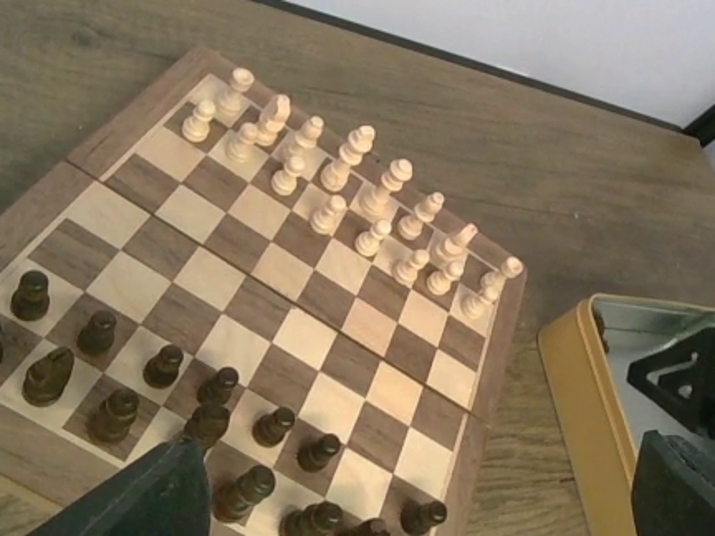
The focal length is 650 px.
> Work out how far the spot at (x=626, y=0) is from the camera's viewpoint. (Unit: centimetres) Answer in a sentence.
Measured from the camera, the spot at (x=626, y=0) is 64.1 centimeters away.
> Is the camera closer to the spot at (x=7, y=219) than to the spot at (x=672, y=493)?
No
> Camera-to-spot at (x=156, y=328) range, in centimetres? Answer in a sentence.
The spot at (x=156, y=328) sits 33.6 centimeters from the camera.
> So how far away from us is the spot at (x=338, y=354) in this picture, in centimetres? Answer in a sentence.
The spot at (x=338, y=354) sits 37.6 centimeters from the camera.
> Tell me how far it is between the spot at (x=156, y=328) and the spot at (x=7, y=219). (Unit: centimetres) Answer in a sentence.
The direct distance between the spot at (x=156, y=328) and the spot at (x=7, y=219) works out to 8.8 centimeters.
